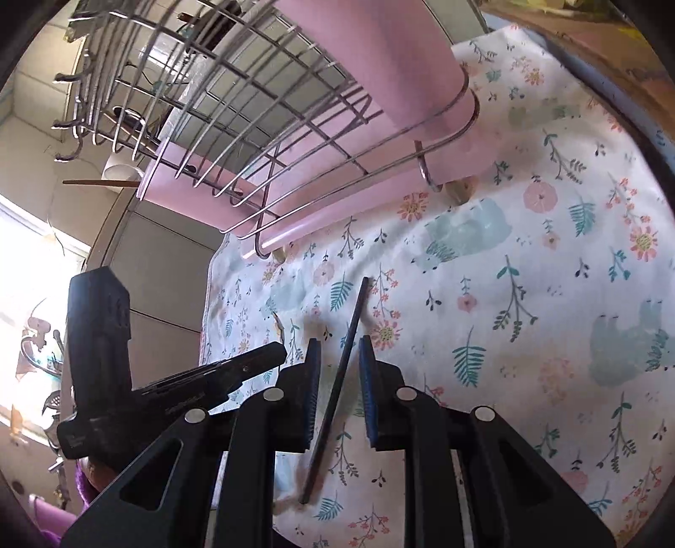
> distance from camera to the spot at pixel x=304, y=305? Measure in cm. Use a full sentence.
The spot at pixel x=304, y=305 has a depth from the camera of 21.8 cm.
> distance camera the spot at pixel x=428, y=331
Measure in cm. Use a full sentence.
The z-distance from the camera to the spot at pixel x=428, y=331 is 14.4 cm.
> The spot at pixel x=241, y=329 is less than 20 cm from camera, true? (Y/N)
N
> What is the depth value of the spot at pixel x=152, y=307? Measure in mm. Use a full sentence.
In camera coordinates, the spot at pixel x=152, y=307 has a depth of 722 mm.
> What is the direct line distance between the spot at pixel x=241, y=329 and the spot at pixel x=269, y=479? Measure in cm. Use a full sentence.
The segment joining the spot at pixel x=241, y=329 and the spot at pixel x=269, y=479 has a length of 25.4 cm.
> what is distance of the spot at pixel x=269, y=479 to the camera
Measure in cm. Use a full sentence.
From where the picture was taken, the spot at pixel x=269, y=479 is about 4.6 cm away.
